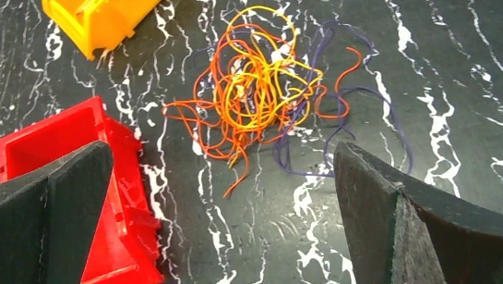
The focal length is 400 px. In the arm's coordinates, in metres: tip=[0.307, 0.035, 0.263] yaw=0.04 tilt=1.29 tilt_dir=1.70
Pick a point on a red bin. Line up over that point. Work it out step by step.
Red bin: at (121, 272)
Going straight down, the gripper lands at: (312, 222)
Error right in the picture ≈ -0.169 m
Error up in the picture ≈ -0.041 m
Picture right, in the arm's axes = (cos(yaw), sin(yaw)) = (cos(0.04), sin(0.04)) = (0.999, 0.040)
Picture up, in the arm's axes = (-sin(yaw), cos(yaw)) = (-0.040, 0.999)
Move = error right × picture right + error up × picture up = -0.169 × (0.999, 0.040) + (-0.041) × (-0.040, 0.999) = (-0.167, -0.048) m
Goal = tip + move = (0.307, 0.035) + (-0.167, -0.048) = (0.140, -0.013) m
Length of the move = √((-0.167)² + (-0.048)²) = 0.174 m
Lined up to begin with (within 0.02 m)? 0.174 ≥ 0.02, so no
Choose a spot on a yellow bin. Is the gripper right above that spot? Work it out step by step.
Yellow bin: at (97, 6)
Going straight down, the gripper lands at: (312, 222)
Error right in the picture ≈ -0.204 m
Error up in the picture ≈ 0.227 m
Picture right, in the arm's axes = (cos(yaw), sin(yaw)) = (cos(0.04), sin(0.04)) = (0.999, 0.040)
Picture up, in the arm's axes = (-sin(yaw), cos(yaw)) = (-0.040, 0.999)
Move = error right × picture right + error up × picture up = -0.204 × (0.999, 0.040) + 0.227 × (-0.040, 0.999) = (-0.213, 0.219) m
Goal = tip + move = (0.307, 0.035) + (-0.213, 0.219) = (0.094, 0.254) m
Length of the move = √((-0.213)² + 0.219²) = 0.305 m
Lined up (within 0.02 m)? 0.305 ≥ 0.02, so no
